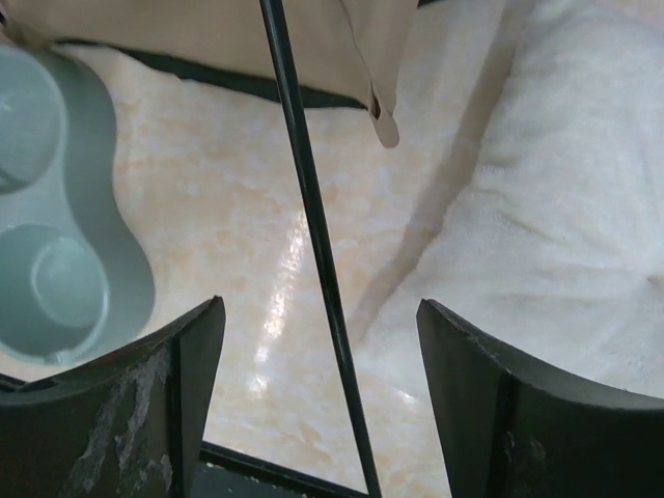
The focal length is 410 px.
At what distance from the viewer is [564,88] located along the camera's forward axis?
28.1 cm

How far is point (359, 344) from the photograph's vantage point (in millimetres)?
357

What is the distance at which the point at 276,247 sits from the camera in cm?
39.6

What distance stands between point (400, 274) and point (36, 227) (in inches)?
13.25

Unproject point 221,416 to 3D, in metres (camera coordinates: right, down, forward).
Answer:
(-0.113, 0.167, 0.412)

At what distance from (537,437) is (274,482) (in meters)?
0.41

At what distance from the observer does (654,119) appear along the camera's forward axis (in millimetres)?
270

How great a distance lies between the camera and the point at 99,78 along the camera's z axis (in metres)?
0.39

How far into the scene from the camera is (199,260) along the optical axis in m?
0.40

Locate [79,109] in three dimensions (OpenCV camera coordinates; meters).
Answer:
(-0.224, -0.127, 0.357)

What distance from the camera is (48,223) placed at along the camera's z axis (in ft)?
1.15

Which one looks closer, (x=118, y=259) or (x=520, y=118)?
(x=520, y=118)

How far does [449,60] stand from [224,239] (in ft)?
0.89

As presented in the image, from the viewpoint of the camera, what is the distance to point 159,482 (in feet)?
0.30

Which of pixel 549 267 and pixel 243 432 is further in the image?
pixel 243 432

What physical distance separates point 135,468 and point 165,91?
1.277 feet

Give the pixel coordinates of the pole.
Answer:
(306, 196)

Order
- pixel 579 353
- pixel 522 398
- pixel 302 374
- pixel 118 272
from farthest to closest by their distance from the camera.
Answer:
pixel 302 374 → pixel 118 272 → pixel 579 353 → pixel 522 398
